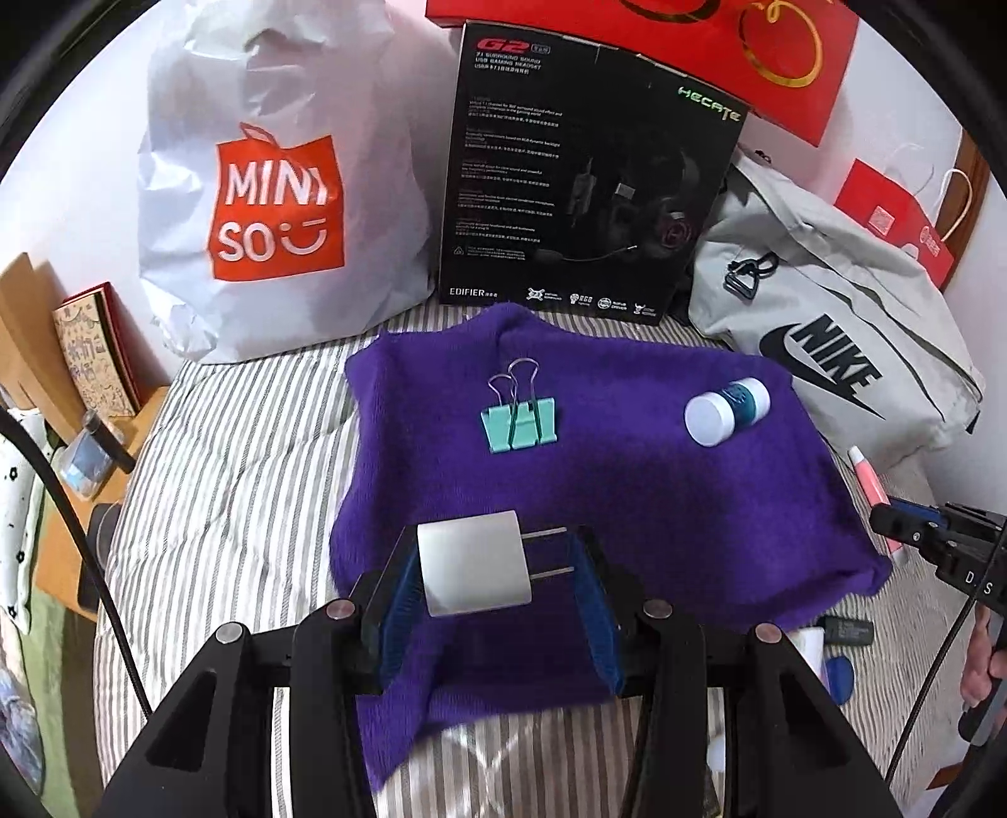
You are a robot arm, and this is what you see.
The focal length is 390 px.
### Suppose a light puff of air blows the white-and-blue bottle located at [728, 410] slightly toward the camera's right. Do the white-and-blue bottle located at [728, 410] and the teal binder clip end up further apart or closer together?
Further apart

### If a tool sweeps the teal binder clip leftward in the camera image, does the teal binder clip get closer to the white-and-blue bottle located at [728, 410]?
No

